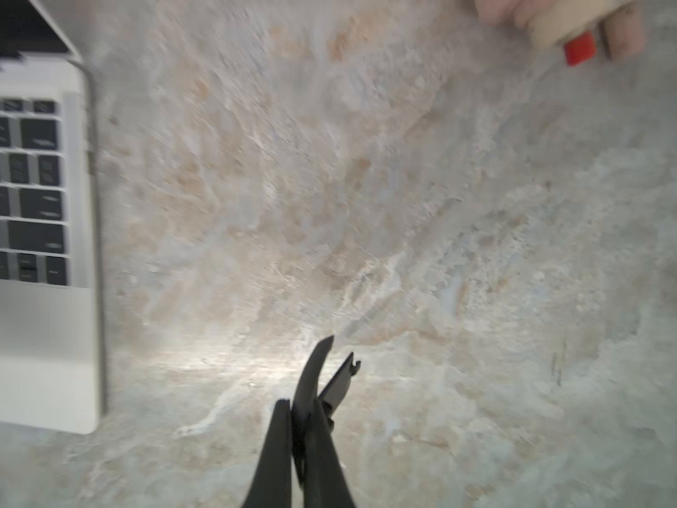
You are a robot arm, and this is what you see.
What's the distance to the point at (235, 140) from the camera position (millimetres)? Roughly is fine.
161 millimeters
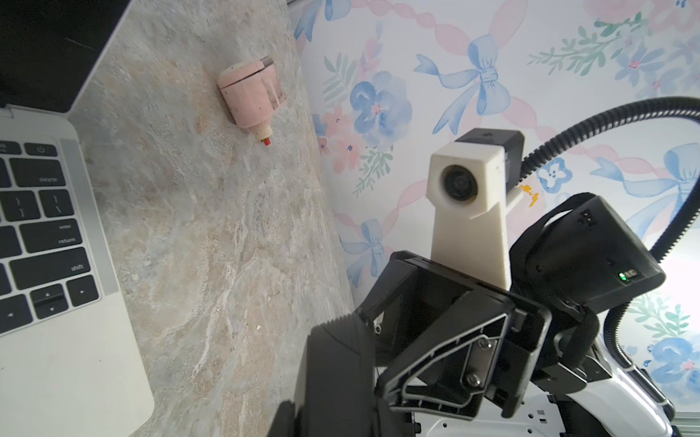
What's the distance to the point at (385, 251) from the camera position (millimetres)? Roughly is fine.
762 millimeters
